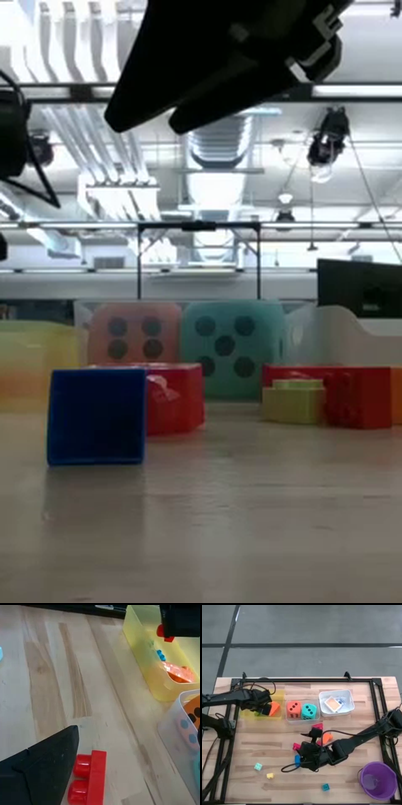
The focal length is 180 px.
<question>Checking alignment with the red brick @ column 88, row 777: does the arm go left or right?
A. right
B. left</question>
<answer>B. left</answer>
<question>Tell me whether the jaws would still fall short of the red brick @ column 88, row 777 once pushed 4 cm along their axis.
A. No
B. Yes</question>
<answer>B. Yes</answer>
